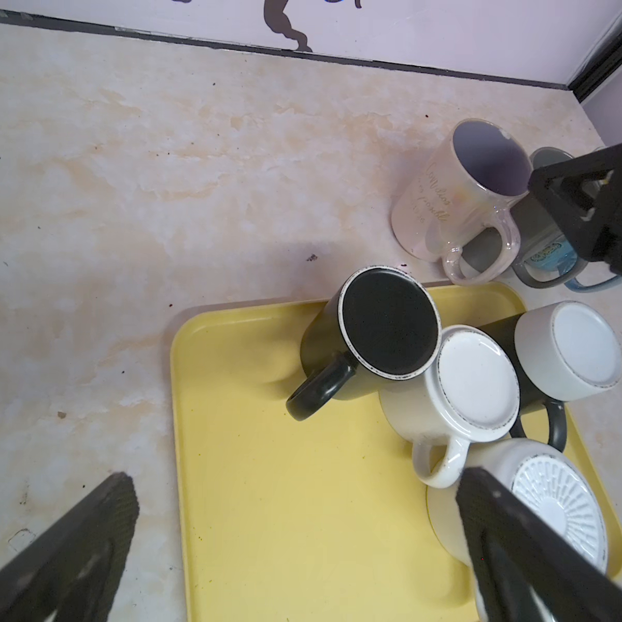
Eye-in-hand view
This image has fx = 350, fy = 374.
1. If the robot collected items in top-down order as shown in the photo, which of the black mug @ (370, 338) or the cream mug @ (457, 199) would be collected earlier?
the cream mug
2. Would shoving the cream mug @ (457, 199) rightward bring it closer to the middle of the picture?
no
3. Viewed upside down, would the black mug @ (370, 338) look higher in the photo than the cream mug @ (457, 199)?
yes
